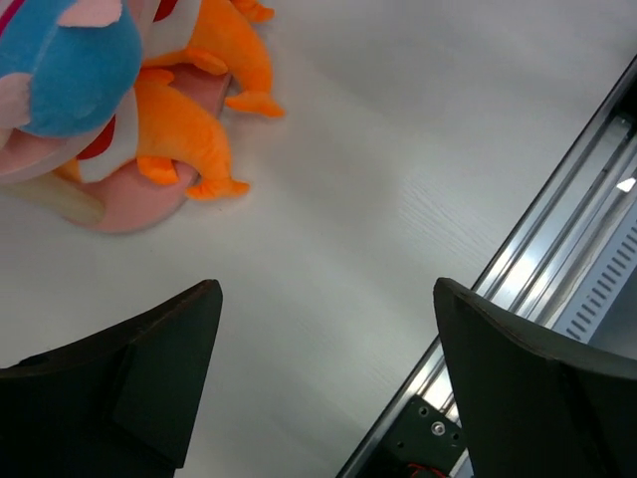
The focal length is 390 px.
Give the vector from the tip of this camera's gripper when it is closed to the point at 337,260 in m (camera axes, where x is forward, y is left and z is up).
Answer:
(0.281, -0.015, -0.004)

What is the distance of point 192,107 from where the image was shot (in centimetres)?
37.9

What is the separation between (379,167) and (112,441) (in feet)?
1.337

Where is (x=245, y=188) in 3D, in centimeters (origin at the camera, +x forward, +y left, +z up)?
(42.1, 8.5, 5.5)

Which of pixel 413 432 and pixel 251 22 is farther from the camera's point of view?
pixel 251 22

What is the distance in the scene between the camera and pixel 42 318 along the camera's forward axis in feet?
1.349

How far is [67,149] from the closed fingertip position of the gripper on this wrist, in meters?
0.208

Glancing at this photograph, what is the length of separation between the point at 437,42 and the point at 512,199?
21.5cm

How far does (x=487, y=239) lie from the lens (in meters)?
0.439

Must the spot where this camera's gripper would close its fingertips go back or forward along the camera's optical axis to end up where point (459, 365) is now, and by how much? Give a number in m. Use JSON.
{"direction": "back", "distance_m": 0.030}

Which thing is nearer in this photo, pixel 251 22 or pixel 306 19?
pixel 251 22

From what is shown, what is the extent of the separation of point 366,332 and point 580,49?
44.2 centimetres

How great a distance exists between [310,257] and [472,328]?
12.86 inches

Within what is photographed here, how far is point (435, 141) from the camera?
45.7 cm

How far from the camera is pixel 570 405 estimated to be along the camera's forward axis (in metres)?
0.064

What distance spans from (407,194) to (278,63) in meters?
0.223

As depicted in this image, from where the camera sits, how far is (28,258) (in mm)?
421

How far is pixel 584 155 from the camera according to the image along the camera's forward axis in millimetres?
460

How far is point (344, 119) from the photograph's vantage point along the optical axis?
1.504 ft

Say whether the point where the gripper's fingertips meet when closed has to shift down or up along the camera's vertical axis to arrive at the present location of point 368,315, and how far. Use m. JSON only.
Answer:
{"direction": "down", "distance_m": 0.062}

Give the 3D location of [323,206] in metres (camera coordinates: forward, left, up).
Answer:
(0.440, 0.000, 0.037)

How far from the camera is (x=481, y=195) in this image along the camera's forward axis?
447 millimetres

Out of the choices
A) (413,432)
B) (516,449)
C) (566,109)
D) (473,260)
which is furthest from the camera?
(566,109)

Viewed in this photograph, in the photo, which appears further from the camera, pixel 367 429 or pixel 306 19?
pixel 306 19

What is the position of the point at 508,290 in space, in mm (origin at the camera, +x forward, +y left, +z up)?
(429, -204, -56)

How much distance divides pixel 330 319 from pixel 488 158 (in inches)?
10.29

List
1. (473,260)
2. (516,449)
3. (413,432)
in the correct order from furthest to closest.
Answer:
(473,260) → (413,432) → (516,449)
